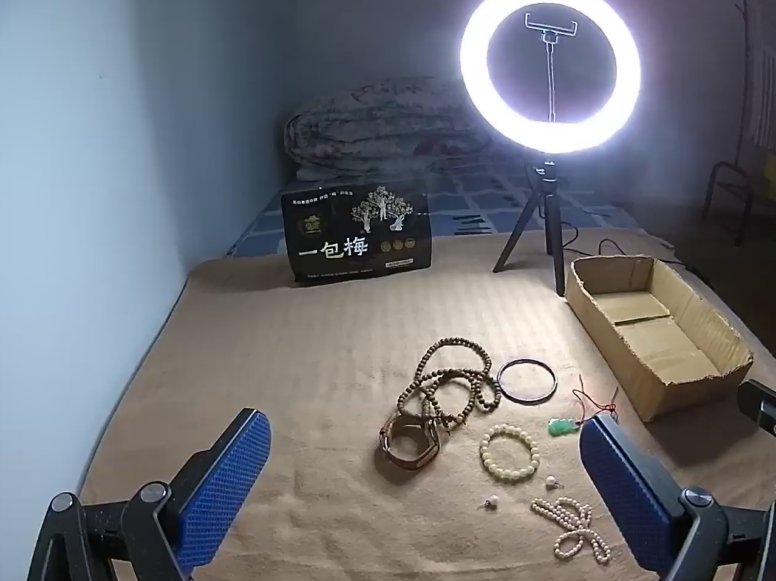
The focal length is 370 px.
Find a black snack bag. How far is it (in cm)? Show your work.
Position in the image: (359, 235)
Edges: (284, 237), (430, 221)
Apparent size = sqrt((430 - 284)^2 + (237 - 221)^2) = 147 px
True size: about 23.7 cm
Depth = focal length * true size / apparent size = 370 * 23.7 / 147 = 59.7 cm
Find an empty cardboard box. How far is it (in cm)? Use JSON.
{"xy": [608, 271], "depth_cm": 51.6}
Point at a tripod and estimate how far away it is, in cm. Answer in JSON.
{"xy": [549, 65], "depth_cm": 40.8}
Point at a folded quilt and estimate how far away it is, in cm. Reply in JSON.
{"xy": [384, 125], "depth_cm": 112.9}
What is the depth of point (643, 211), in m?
1.71
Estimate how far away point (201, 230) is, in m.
0.68
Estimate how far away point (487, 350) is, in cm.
45.4
